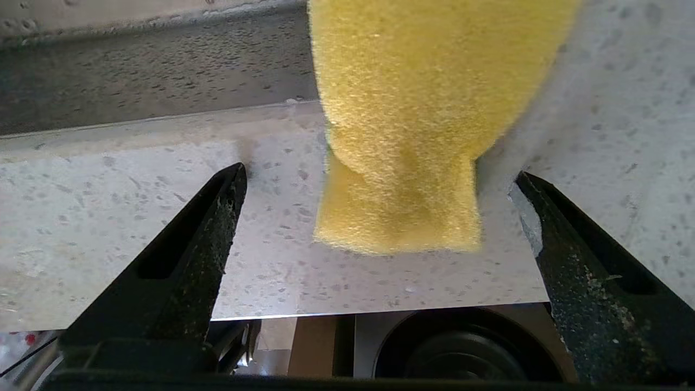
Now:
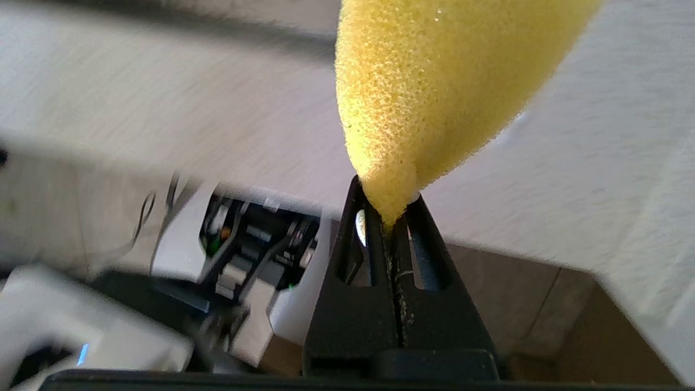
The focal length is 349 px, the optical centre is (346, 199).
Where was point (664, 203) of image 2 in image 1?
[681, 206]
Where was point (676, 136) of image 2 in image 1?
[686, 77]
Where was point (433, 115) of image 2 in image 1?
moved
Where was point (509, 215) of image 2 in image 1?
[436, 268]
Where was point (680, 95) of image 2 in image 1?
out of view
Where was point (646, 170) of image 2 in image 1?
[638, 150]
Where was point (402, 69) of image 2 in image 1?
moved
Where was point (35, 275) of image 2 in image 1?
out of view
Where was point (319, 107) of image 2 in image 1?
[76, 212]
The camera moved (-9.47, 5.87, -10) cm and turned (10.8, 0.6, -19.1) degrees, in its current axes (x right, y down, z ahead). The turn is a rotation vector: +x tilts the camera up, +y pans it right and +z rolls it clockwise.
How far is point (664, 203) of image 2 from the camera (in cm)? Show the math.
Match in image 1: (681, 206)
Lens distortion: too large to triangulate
Depth: about 21.2 cm
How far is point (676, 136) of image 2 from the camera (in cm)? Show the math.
Match in image 1: (686, 77)
Lens distortion: too large to triangulate
Depth: about 21.1 cm
